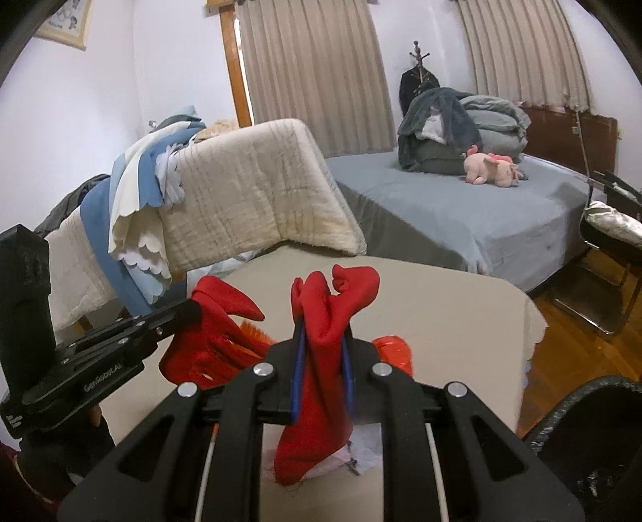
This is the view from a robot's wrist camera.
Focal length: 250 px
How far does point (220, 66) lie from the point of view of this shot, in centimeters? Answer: Roughly 163.5 centimeters.
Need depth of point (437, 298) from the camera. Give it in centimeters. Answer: Roughly 35.1 centimeters.
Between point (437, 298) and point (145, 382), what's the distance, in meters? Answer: Roughly 0.489 meters.
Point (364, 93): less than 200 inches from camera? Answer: Yep.
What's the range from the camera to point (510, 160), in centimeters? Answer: Roughly 85.1 centimeters.
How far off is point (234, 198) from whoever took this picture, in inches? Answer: Roughly 18.9 inches.
